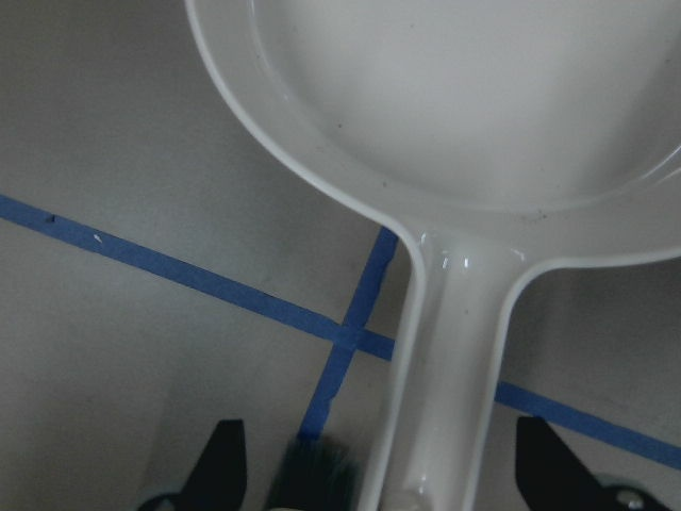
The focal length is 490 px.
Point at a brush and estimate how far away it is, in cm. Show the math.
Pixel: (315, 479)
Endpoints: (277, 474), (356, 474)
Size in the image = 356 − 277 = 79 px
True size ≈ 3.6 cm
Distance = focal length × true size / size in the image = 490 × 3.6 / 79 = 22.3 cm
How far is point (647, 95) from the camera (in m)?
0.193
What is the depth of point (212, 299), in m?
0.215
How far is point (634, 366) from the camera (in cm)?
21.4
